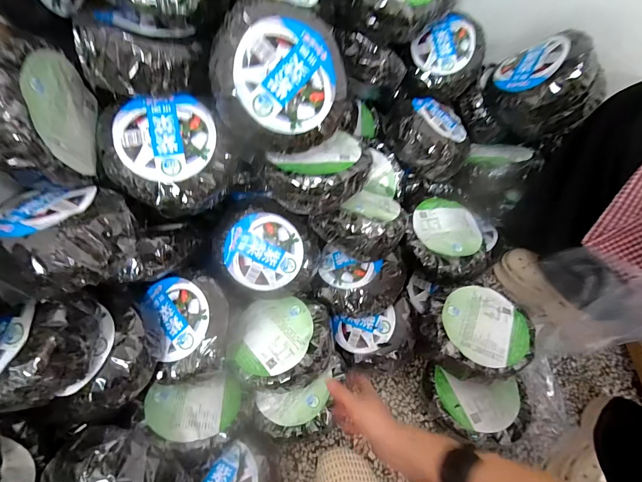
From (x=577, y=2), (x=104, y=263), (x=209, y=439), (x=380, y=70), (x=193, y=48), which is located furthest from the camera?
(x=577, y=2)

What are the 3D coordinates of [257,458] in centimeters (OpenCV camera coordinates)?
(-10.9, 37.4, 57.9)

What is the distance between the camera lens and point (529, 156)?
2.421 feet

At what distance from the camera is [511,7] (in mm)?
791

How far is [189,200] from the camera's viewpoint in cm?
48.0

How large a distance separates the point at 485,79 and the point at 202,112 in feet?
2.150

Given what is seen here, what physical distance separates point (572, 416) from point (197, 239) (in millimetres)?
823

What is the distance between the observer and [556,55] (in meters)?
0.653

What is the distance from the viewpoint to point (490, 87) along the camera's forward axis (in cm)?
75.6

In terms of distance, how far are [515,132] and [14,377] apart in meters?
0.987

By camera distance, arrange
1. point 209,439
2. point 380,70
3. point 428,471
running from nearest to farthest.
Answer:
point 428,471
point 209,439
point 380,70

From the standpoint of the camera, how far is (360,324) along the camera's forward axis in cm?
69.1

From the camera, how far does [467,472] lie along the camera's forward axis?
0.337m

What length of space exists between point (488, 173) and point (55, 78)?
760mm

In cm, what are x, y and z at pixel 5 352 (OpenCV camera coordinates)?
(-38.4, 13.6, 41.0)

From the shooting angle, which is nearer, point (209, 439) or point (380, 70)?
point (209, 439)

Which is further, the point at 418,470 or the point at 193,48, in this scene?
the point at 193,48

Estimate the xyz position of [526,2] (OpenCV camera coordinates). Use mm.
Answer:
(468, -542, 767)

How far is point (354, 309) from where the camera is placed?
65.4 centimetres

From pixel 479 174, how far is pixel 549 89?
0.638 feet

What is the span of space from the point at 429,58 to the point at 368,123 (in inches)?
7.26

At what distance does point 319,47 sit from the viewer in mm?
438

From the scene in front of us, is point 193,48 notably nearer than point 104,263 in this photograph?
No
